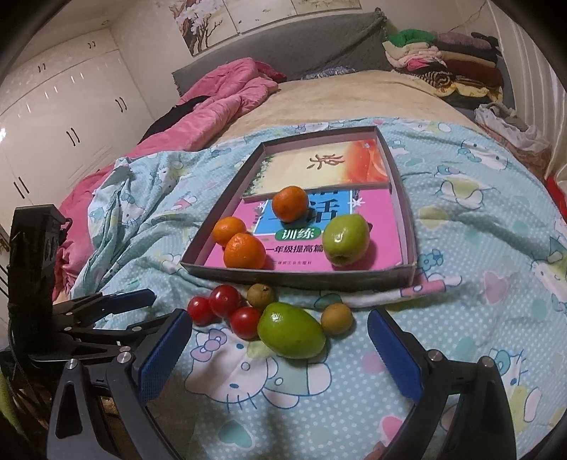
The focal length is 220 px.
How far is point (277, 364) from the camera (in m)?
0.157
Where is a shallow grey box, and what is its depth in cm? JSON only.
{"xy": [408, 212], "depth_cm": 16.5}
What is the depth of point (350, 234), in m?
0.164
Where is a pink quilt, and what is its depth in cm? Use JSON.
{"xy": [220, 103], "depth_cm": 74.7}
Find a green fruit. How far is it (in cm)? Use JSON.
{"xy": [346, 239], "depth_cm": 16.4}
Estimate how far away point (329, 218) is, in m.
0.234
